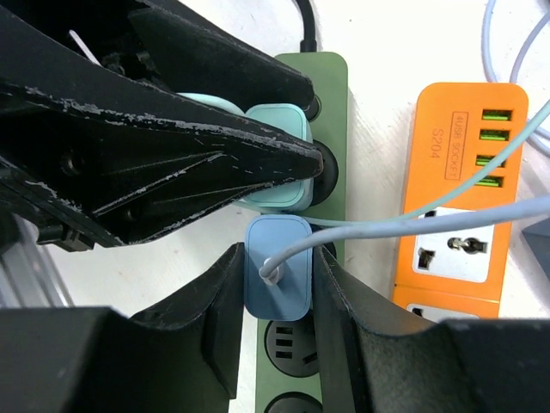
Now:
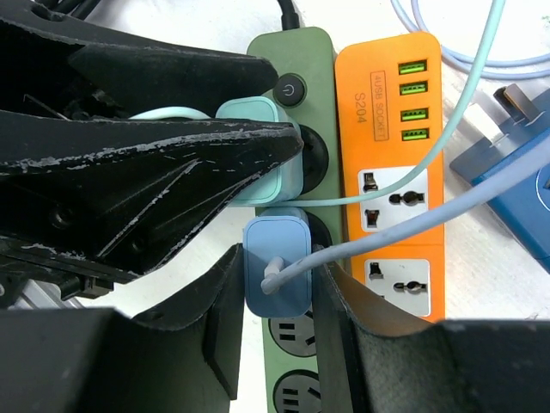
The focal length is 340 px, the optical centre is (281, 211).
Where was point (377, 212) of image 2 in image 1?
[432, 253]
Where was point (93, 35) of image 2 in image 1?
moved
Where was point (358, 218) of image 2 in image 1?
[411, 255]
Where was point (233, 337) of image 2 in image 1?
on the gripper
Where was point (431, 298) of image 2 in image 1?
hidden
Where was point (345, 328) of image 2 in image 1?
on the gripper
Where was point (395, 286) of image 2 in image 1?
hidden
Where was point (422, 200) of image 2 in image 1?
[482, 250]
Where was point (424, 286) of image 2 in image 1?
hidden
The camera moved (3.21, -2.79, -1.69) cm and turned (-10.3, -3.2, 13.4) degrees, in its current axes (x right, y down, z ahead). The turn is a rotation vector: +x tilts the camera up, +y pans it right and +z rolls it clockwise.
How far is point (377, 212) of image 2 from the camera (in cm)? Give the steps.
Same point in image 1: (432, 253)
Lens distortion: small
With the camera's turn undone = (432, 253) rotated by (10.3, 3.2, -13.4) degrees = (454, 153)
Disparity in x = 454 − 377 = 77 px
Pixels from centre = 454 − 281 = 173 px
Depth = (focal length × move right − pixels from centre × move ahead) ÷ disparity = (340 × 3.21 − 173 × (-1.69)) ÷ 77 = (1091.4 − (-292.37)) ÷ 77 = 1383.77 ÷ 77 = 18.0 cm
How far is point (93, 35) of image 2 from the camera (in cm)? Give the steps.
Same point in image 1: it moved, so can't triangulate
Depth by eye ≈ 11.0 cm
